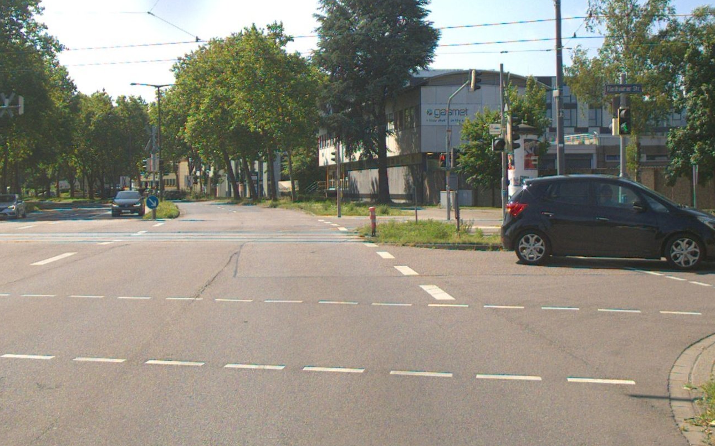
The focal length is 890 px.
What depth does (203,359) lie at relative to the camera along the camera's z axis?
7788 millimetres

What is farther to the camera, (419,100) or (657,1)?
(419,100)

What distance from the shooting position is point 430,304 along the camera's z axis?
1133 centimetres

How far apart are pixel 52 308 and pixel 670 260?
10.3 m

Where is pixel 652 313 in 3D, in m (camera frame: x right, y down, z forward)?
(3.46, 1.01, 10.67)

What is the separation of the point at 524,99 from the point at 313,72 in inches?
610

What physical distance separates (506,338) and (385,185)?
60.3 m

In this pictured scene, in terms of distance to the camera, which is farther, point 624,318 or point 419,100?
point 419,100

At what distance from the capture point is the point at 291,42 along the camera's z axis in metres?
62.9

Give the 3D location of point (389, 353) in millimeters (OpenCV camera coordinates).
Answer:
(288, 1113, 8102)

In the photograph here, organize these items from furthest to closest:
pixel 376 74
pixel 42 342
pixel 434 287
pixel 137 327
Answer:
pixel 376 74 > pixel 434 287 > pixel 137 327 > pixel 42 342

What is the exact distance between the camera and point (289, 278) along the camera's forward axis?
14331mm

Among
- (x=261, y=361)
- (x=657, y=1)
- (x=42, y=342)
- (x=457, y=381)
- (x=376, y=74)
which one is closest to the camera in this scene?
(x=457, y=381)

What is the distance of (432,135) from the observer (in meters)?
66.7

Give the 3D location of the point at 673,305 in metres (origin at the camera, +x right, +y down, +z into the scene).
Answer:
(3.93, 0.97, 11.30)

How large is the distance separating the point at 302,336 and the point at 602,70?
41.8 metres

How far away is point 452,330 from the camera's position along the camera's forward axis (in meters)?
9.36

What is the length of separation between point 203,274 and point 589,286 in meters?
6.36

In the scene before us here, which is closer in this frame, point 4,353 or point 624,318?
point 4,353

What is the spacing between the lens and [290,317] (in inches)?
405

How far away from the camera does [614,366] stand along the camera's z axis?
758cm

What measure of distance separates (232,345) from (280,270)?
24.1 feet

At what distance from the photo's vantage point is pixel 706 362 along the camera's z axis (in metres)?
7.83
